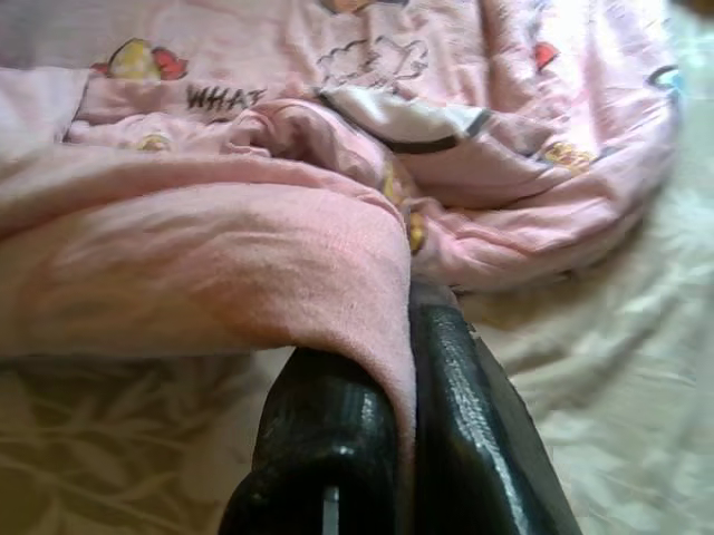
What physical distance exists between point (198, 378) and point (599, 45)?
58.8 cm

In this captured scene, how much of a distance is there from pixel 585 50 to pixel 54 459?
663 millimetres

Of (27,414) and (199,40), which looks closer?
(27,414)

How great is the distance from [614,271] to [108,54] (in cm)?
55.0

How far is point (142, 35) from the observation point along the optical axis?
1.628 ft

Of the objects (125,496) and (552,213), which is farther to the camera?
(552,213)

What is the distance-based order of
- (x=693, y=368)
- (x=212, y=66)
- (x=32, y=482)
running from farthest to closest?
1. (x=212, y=66)
2. (x=693, y=368)
3. (x=32, y=482)

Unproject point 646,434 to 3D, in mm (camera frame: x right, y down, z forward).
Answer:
(215, 125, 323)

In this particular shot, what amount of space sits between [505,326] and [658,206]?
0.755 feet

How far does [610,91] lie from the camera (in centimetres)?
48.0

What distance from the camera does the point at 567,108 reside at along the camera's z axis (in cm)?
47.9

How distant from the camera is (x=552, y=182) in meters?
0.386

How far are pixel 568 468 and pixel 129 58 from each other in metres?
0.556

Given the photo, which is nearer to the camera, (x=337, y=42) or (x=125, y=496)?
(x=125, y=496)

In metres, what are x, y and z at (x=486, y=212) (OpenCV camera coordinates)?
(0.114, -0.043, 0.380)

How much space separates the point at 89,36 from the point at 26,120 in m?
0.223

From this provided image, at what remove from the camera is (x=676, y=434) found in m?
0.324

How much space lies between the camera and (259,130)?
30.2 cm

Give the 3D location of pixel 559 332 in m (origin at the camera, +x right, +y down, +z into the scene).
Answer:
(0.168, 0.057, 0.361)

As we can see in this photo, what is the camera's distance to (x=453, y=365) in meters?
0.060

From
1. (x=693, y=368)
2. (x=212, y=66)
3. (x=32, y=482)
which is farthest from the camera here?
(x=212, y=66)

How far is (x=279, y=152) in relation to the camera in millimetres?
309

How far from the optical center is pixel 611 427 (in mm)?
323
